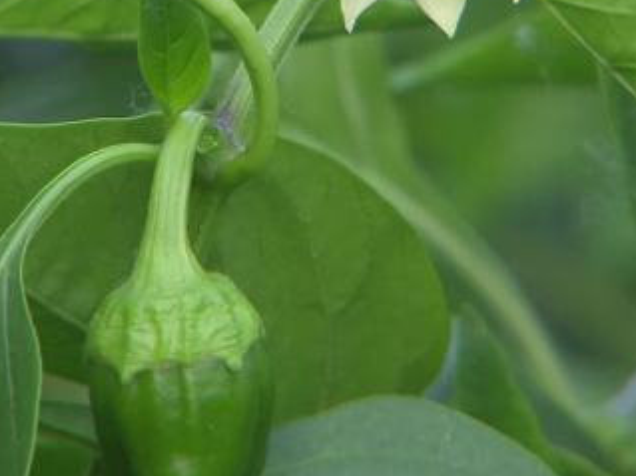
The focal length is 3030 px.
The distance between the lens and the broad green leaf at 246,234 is 405 mm.
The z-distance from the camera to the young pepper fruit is 359 mm.
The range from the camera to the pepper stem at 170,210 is 361 mm.
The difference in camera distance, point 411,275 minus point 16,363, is 58 mm.
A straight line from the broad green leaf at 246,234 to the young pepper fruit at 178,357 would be 49 mm long.
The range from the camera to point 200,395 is 358 mm.
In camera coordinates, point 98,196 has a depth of 391 mm.
